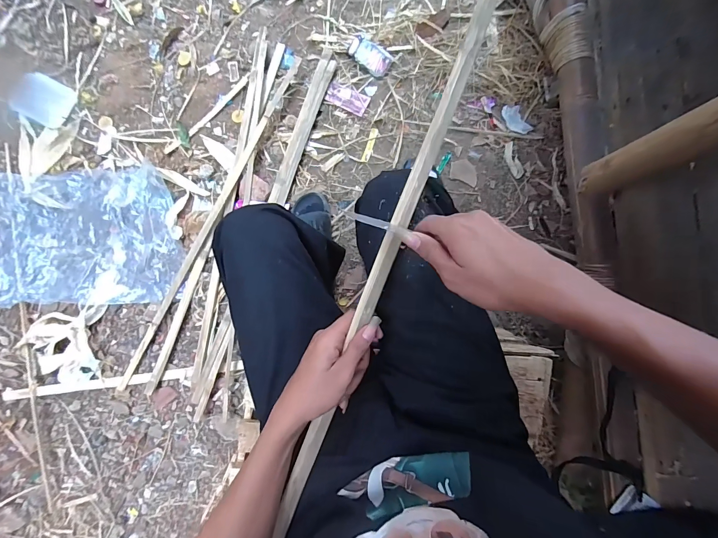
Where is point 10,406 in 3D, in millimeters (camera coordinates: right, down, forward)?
(-951, 375, 913)

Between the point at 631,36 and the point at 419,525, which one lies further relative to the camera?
the point at 631,36

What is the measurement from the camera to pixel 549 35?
0.652 m

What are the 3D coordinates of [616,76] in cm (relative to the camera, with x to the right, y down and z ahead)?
(46.2, -34.6, 60.1)

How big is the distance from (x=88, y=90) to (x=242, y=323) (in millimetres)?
964

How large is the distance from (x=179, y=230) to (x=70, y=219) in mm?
324

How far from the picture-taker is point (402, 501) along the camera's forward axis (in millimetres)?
327

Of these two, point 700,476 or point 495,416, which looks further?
point 700,476

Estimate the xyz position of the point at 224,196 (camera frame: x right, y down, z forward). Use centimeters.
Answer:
(-35.4, -19.3, 88.4)

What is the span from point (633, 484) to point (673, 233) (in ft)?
1.369

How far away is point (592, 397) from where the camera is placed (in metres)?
0.595

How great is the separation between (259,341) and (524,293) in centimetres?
29.1

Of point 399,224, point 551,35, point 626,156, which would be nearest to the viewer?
point 399,224

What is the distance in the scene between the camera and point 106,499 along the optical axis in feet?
2.887

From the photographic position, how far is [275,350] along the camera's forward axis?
1.255ft

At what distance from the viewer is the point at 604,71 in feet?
1.974

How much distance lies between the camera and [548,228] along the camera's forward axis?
836mm

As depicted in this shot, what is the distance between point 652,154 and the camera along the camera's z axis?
461 millimetres

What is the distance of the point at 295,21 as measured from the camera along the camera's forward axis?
0.913m

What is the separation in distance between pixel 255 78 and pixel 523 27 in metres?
0.708

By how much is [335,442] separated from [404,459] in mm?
99

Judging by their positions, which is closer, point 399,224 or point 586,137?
point 399,224

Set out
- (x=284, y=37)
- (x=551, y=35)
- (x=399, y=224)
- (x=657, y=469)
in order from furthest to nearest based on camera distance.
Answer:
(x=284, y=37) → (x=551, y=35) → (x=657, y=469) → (x=399, y=224)
